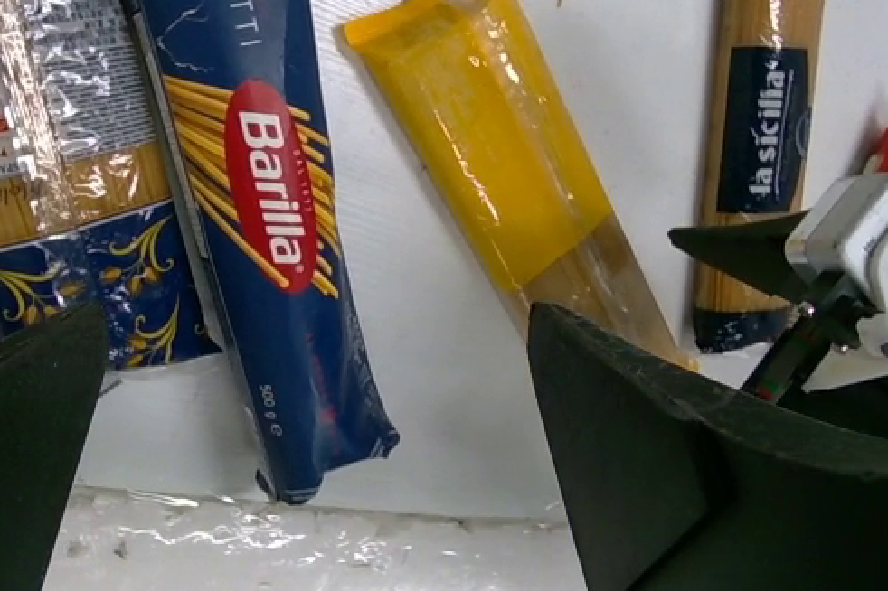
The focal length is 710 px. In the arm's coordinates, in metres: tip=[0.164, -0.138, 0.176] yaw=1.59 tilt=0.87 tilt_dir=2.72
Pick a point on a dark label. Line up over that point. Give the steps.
Dark label: pixel (765, 112)
Going straight down, the gripper lands at: (153, 234)
Offset right in the picture ≈ 0.370 m
Offset up in the picture ≈ 0.055 m
Picture right, in the arm's axes = (cos(yaw), sin(yaw)) = (cos(1.59), sin(1.59)) = (-0.019, 1.000)
Picture up, in the arm's axes = (-sin(yaw), cos(yaw)) = (-1.000, -0.019)
Move = offset right * picture right + offset up * picture up = 0.370 * (-0.019, 1.000) + 0.055 * (-1.000, -0.019) = (-0.062, 0.369) m
Goal = tip + move = (0.164, -0.138) + (-0.062, 0.369) = (0.102, 0.231) m
Length of the move = sqrt((-0.062)^2 + 0.369^2) = 0.374 m
Lined up already (within 0.02 m)? 0.374 >= 0.02, so no
